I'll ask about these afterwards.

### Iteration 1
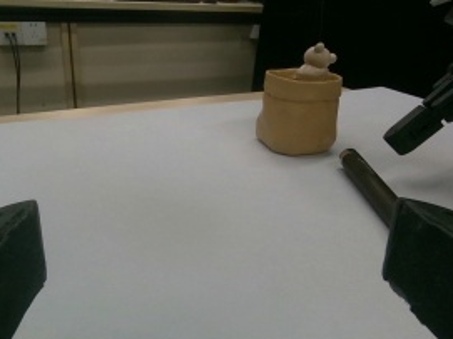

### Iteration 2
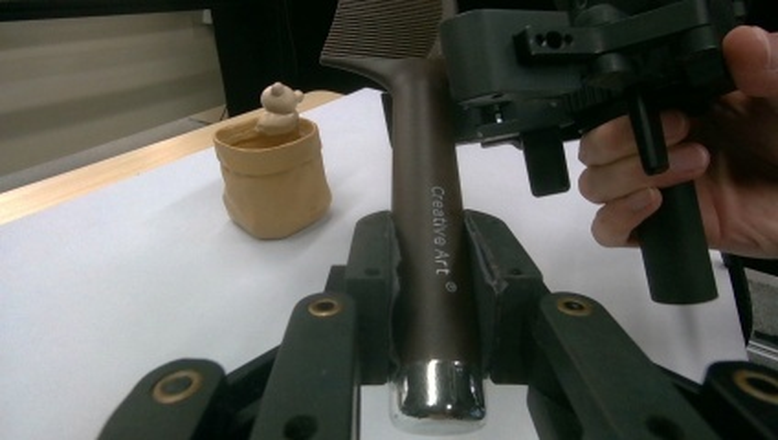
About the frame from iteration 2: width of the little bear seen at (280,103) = 1.0 inches
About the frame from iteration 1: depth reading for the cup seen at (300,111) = 13.9 inches
